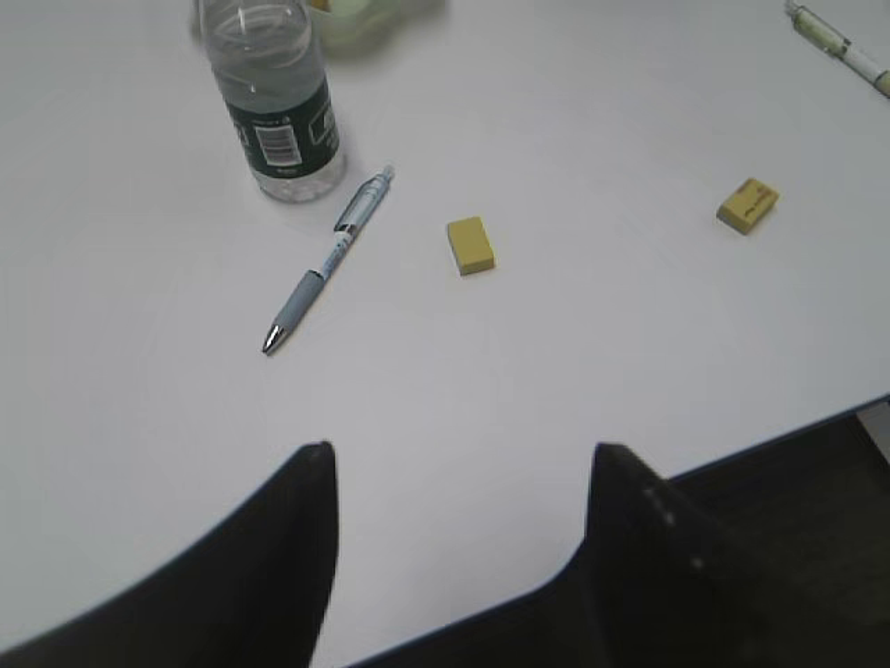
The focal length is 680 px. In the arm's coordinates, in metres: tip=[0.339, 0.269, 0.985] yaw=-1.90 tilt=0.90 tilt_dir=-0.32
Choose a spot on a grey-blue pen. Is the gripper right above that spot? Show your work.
Grey-blue pen: pixel (331, 262)
Where the gripper would land: (455, 630)
Offset right in the image ≈ -0.074 m
Offset up in the image ≈ 0.198 m
Image right, in the arm's axes = (cos(yaw), sin(yaw)) = (cos(-1.90), sin(-1.90)) = (-0.323, -0.946)
Image up, in the arm's axes = (-sin(yaw), cos(yaw)) = (0.946, -0.323)
Move = offset right × image right + offset up × image up = -0.074 × (-0.323, -0.946) + 0.198 × (0.946, -0.323) = (0.211, 0.006) m
Target = tip + move = (0.339, 0.269) + (0.211, 0.006) = (0.550, 0.275) m
Length of the move = √(0.211² + 0.006²) = 0.211 m
Lined up (within 0.02 m)? 0.211 ≥ 0.02, so no
